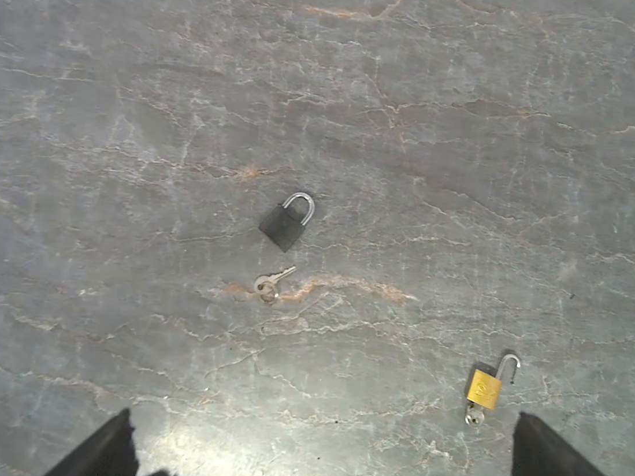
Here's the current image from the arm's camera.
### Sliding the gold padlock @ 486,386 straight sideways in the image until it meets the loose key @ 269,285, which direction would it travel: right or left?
Left.

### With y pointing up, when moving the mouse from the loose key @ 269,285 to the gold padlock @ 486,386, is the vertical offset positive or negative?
Negative.

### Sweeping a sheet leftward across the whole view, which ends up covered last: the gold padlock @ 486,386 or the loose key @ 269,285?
The loose key.

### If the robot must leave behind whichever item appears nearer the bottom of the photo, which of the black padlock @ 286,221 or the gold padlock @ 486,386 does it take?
The black padlock.

